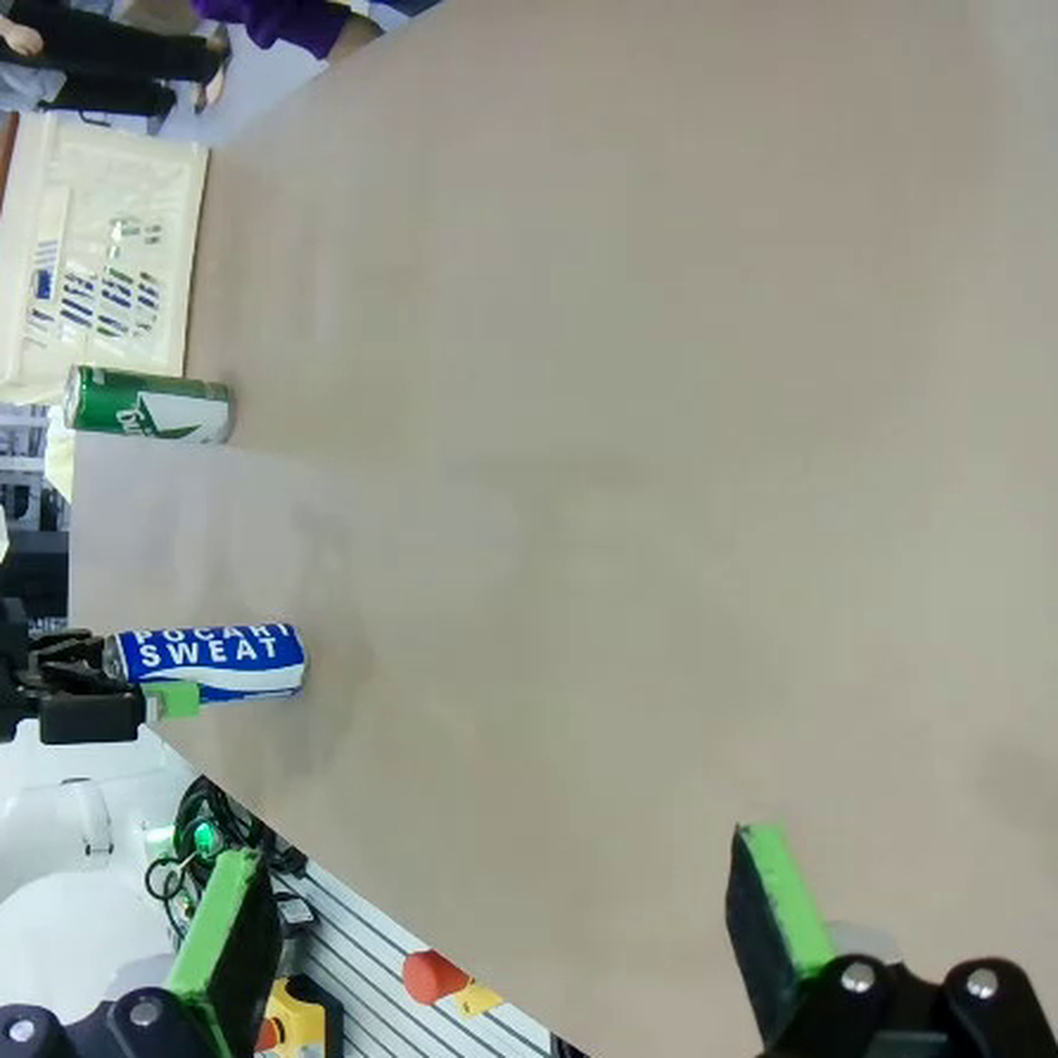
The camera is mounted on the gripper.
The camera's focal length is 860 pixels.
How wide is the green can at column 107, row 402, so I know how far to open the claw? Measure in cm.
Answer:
The green can at column 107, row 402: about 4.4 centimetres.
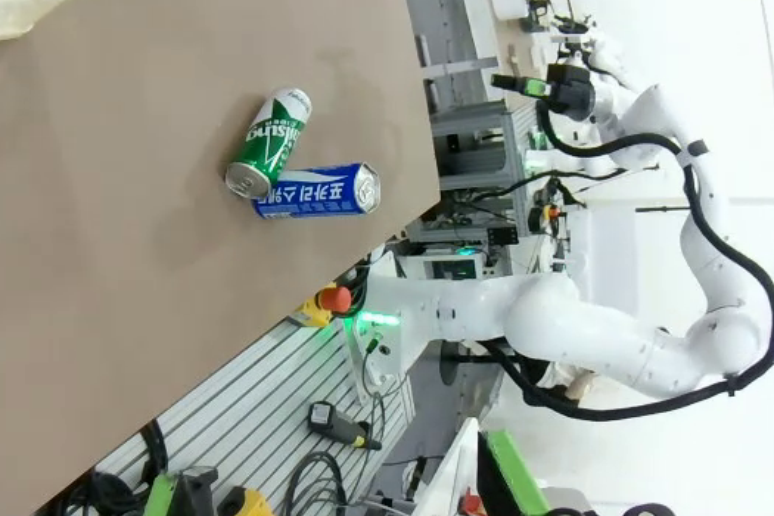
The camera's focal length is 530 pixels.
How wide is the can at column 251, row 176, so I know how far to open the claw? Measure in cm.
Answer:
The can at column 251, row 176: about 4.9 centimetres.
